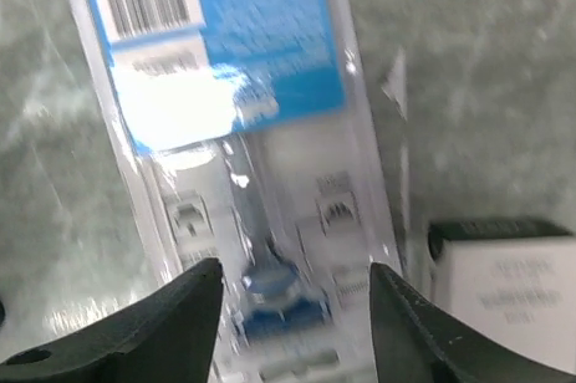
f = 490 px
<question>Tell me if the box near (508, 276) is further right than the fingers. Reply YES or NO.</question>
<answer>YES</answer>
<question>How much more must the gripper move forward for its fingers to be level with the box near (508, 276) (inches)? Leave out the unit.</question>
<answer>0.8</answer>
